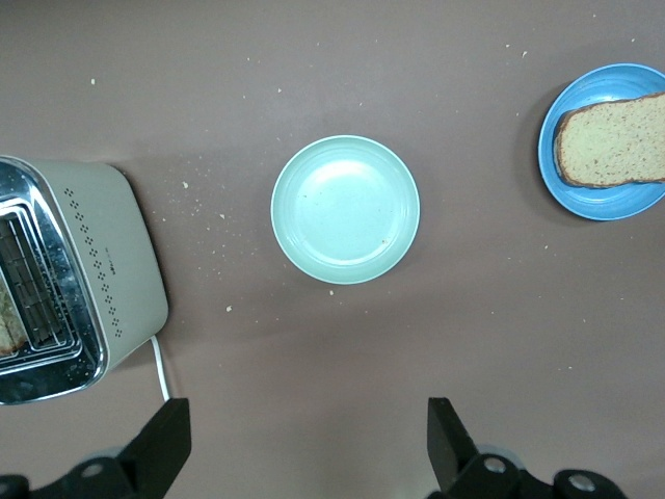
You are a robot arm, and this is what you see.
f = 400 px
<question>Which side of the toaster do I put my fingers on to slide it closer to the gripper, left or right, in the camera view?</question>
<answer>Left</answer>
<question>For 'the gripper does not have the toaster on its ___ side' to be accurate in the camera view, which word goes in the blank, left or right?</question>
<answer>Right</answer>
